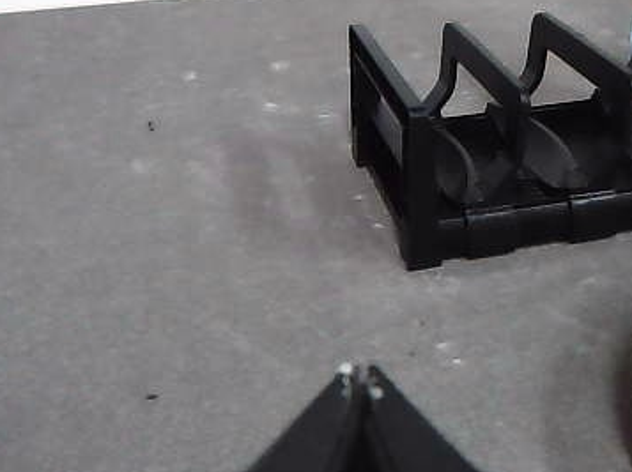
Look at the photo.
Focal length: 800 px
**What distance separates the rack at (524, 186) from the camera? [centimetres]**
38.6 centimetres

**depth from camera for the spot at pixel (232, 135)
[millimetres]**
492 millimetres

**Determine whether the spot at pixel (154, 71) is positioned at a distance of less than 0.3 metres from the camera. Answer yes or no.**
no

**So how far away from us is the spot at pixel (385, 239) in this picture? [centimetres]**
38.7 centimetres

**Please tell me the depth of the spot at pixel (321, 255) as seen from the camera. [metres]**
0.378 metres

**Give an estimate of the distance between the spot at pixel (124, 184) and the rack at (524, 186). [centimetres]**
21.3 centimetres

